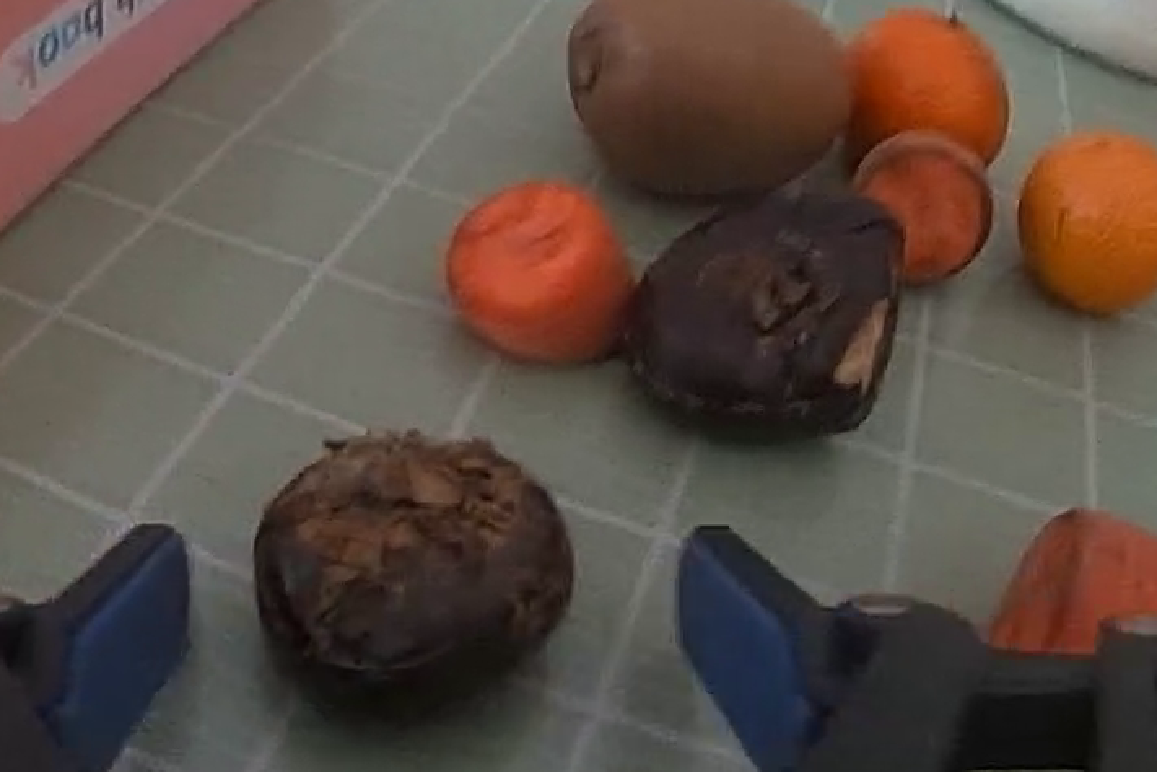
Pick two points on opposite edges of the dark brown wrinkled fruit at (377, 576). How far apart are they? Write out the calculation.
True span ≈ 4.1 cm
Edge pixels: (257, 600), (570, 538)
Span in pixels = √((570 - 257)² + (600 - 538)²) = 319 px
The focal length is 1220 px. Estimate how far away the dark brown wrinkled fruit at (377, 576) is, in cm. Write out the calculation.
Depth = focal length × true span / span in pixels = 1220 × 4.1 / 319 = 15.7 cm
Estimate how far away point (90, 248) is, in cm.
22.7
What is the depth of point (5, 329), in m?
0.208
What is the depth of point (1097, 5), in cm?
32.6
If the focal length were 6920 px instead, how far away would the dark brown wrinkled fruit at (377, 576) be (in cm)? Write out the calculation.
Depth = focal length × true span / span in pixels = 6920 × 4.1 / 319 = 88.9 cm
